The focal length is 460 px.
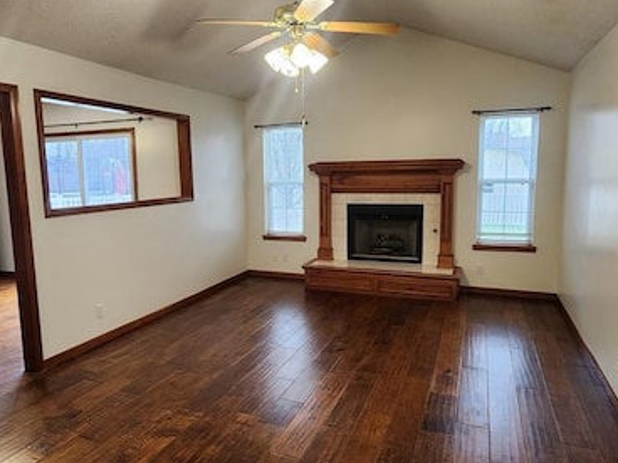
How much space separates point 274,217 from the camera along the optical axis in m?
6.23

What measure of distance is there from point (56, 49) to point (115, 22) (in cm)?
52

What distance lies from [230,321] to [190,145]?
6.57 feet

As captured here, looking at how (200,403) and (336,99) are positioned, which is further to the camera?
(336,99)

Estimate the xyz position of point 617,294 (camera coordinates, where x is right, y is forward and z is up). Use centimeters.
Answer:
(188, 285, -38)

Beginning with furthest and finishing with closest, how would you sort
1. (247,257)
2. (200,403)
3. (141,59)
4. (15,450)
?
(247,257) → (141,59) → (200,403) → (15,450)

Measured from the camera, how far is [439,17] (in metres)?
4.31

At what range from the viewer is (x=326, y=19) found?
14.7 feet

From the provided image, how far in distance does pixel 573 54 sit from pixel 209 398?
4087 millimetres

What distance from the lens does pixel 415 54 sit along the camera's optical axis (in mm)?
5229

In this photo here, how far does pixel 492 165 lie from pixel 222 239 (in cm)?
332

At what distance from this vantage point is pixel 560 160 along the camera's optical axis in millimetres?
4833

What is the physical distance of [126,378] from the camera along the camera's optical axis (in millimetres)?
3252

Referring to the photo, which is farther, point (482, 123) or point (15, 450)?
point (482, 123)

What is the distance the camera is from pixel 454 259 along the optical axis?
5.38 meters

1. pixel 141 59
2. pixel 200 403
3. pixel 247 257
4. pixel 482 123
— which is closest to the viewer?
pixel 200 403

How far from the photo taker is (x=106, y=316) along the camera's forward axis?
395 centimetres

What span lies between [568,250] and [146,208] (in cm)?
408

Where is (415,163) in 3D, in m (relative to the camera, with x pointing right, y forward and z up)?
(1.21, 5.24, 0.78)

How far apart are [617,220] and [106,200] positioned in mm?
5726

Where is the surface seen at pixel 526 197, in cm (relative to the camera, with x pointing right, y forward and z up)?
(239, 511, 38)

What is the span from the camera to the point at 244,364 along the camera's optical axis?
3.47 meters

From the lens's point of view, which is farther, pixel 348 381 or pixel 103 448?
pixel 348 381
